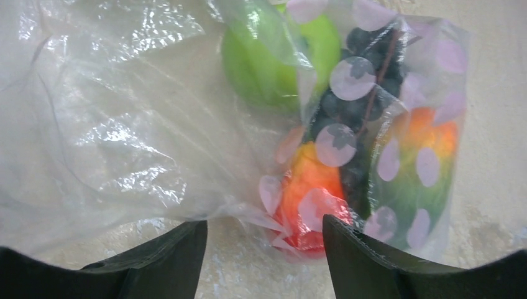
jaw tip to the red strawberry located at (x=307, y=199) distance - 3 cm
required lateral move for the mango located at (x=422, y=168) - Right
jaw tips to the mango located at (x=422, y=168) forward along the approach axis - 3 cm
